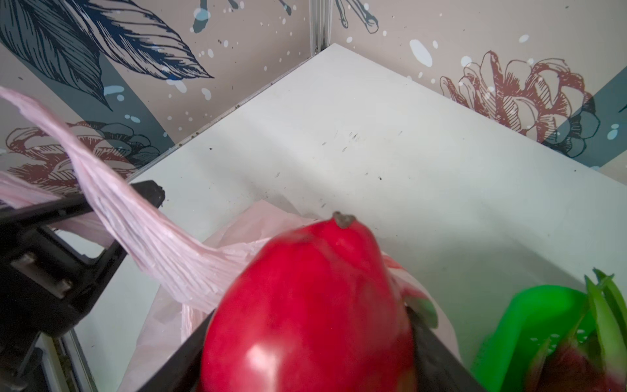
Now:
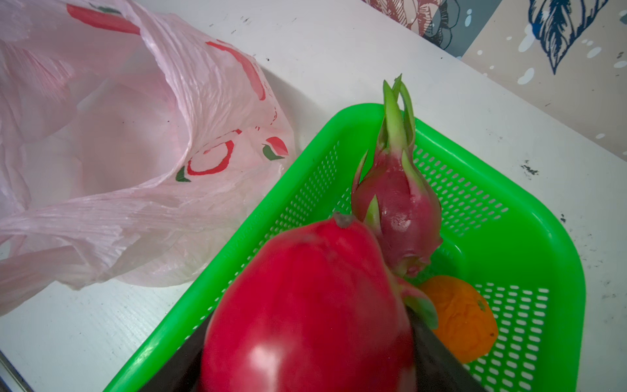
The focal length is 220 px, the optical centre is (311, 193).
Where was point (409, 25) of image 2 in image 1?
[525, 131]
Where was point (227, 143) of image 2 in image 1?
hidden
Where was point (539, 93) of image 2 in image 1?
out of view
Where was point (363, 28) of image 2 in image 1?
[473, 137]
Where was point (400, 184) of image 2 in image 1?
out of view
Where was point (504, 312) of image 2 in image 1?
out of view
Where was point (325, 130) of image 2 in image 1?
[508, 326]
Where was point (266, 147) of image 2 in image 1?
hidden
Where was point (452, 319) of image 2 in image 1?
out of view
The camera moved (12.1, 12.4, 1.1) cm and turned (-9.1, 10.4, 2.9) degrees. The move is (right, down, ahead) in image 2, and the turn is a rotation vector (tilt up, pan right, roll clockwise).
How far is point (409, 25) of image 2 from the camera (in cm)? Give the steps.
Same point in image 1: (525, 131)
Lens distortion: small, but non-square pixels can throw off triangulation
Depth by eye: about 45.9 cm
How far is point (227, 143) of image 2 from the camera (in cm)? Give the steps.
Same point in image 1: hidden, so can't triangulate
Depth by eye: about 18.3 cm
